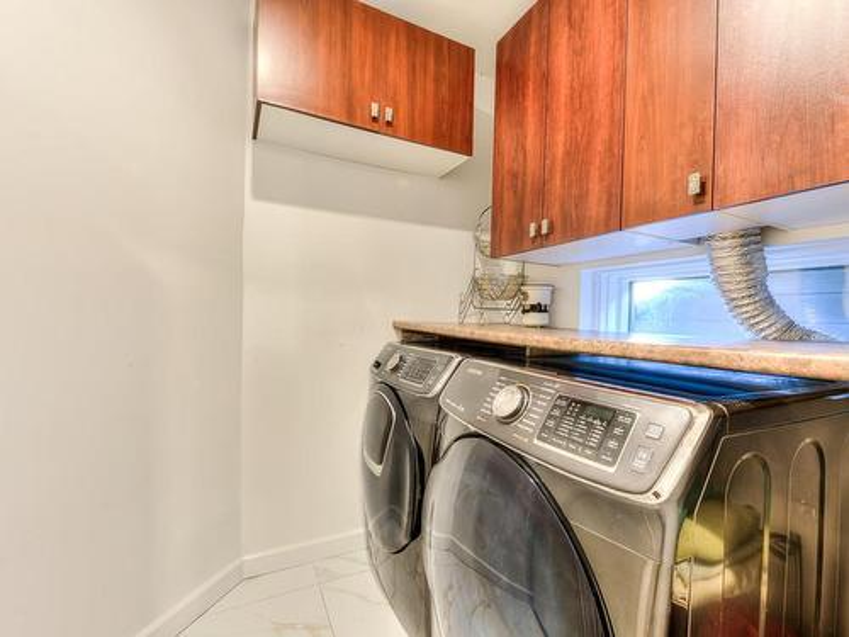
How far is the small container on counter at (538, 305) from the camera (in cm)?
197.6
